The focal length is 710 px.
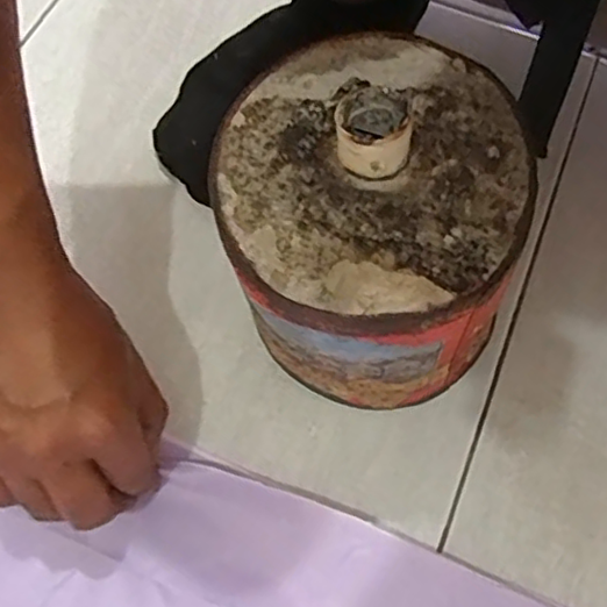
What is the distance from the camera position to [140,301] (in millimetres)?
453

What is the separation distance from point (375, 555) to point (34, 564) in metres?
0.176

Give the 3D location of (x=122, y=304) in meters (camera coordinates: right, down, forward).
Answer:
(-0.111, -0.001, 0.453)

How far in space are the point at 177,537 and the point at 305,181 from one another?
20.8 centimetres

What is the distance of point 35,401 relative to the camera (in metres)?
0.324

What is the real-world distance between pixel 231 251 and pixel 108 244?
19.1cm

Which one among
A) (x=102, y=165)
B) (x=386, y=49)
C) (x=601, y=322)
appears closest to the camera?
(x=386, y=49)

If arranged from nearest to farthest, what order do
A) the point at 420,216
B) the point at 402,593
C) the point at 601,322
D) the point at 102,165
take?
the point at 420,216, the point at 402,593, the point at 601,322, the point at 102,165

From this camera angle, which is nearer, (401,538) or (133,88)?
(401,538)

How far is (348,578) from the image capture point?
37.7 cm

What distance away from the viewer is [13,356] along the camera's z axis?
0.324m

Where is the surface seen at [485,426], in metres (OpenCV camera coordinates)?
(0.106, 0.071, 0.412)

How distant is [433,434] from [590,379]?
0.332 feet

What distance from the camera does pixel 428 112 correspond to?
31.1 cm

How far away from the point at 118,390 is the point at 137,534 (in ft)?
0.328

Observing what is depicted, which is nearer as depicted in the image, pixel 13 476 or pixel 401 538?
pixel 13 476

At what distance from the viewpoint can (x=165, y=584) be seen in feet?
1.266

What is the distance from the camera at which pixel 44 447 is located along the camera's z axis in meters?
0.326

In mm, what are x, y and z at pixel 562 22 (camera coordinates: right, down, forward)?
(132, -144, 339)

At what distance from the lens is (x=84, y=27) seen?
52.8cm

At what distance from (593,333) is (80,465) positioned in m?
0.296

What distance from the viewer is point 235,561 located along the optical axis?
1.270ft

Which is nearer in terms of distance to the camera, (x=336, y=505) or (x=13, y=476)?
(x=13, y=476)
